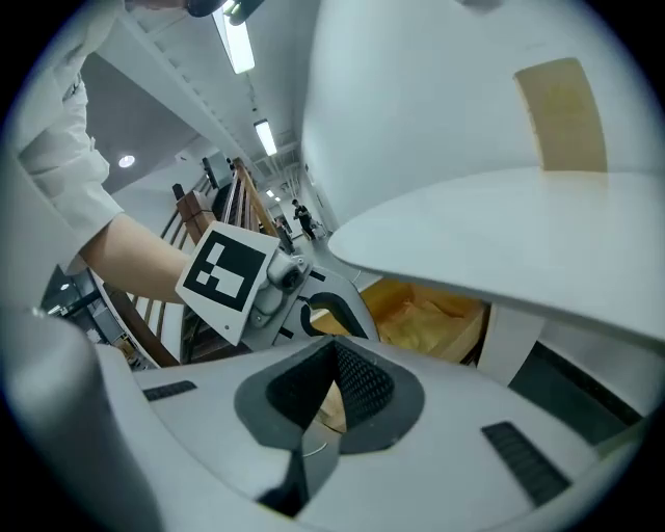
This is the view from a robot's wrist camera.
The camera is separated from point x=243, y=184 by 2.3 meters.
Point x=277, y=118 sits 2.1 meters from the camera.
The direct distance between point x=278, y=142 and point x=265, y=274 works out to 3.9 meters.
